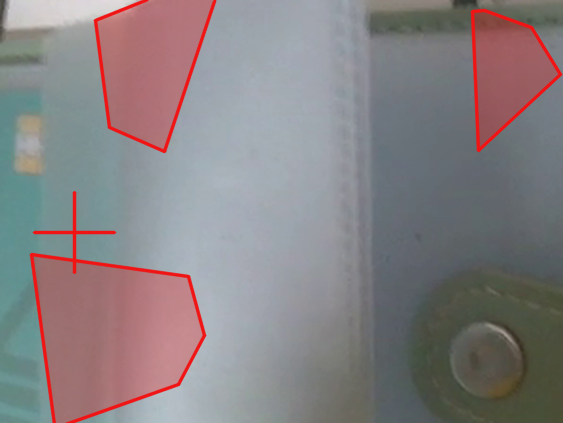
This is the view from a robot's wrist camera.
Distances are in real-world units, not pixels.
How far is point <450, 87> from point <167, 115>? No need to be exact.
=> 4 cm
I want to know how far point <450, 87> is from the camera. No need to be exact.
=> It's about 11 cm away.
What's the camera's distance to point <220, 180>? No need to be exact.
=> Roughly 10 cm.
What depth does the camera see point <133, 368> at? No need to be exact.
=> The camera is 11 cm from point <133, 368>.
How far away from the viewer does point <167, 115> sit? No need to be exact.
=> The depth is 11 cm.
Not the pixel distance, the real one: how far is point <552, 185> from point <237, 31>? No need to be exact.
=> Estimated: 5 cm.
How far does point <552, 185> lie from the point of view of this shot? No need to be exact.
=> Point <552, 185> sits about 10 cm away.
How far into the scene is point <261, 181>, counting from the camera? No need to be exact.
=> 10 cm.
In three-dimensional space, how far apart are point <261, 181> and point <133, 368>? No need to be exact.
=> Straight line: 4 cm.
